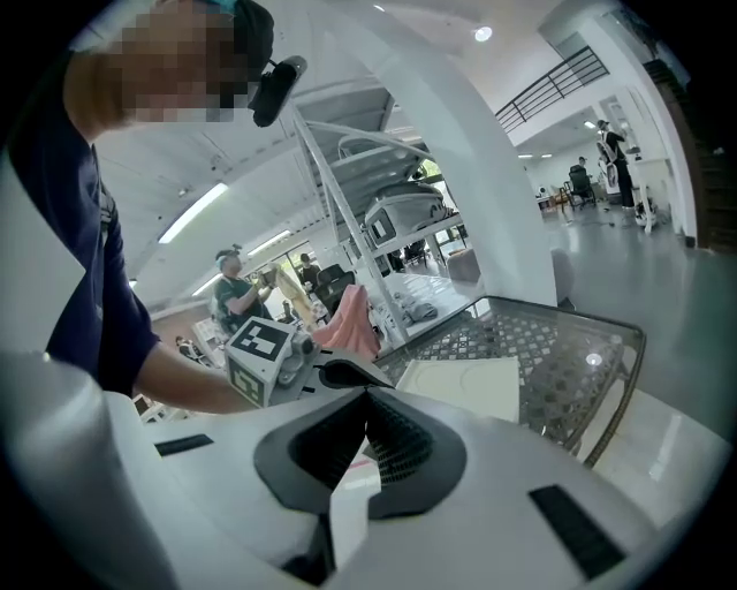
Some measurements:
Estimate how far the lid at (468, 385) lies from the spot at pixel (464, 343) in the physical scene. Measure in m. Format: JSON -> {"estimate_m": 0.26}
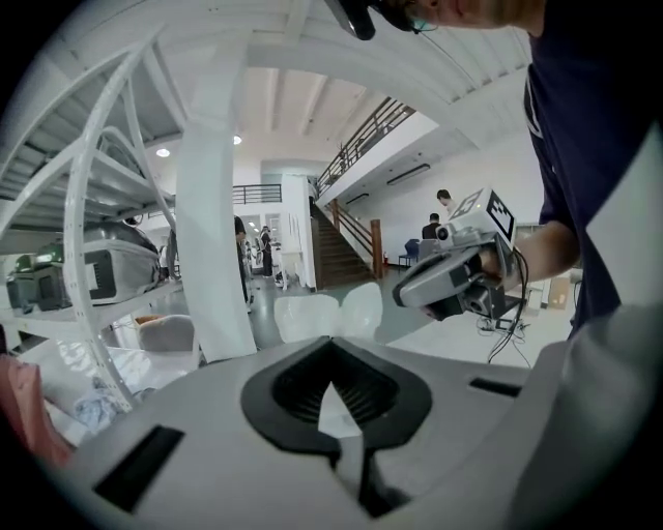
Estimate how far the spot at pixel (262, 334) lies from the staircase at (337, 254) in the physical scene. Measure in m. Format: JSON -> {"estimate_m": 2.63}
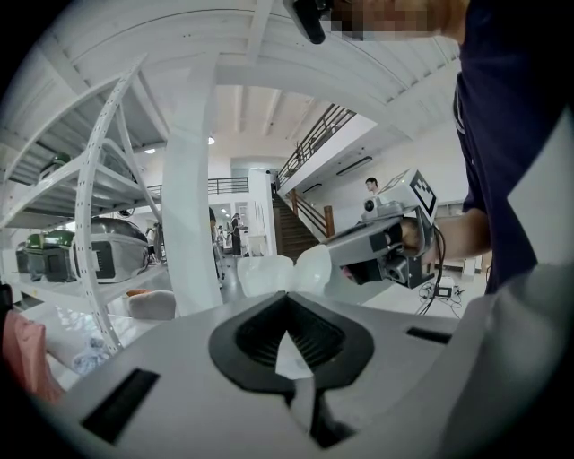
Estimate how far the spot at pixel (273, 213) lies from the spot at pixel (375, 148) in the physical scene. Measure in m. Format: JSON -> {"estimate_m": 3.03}
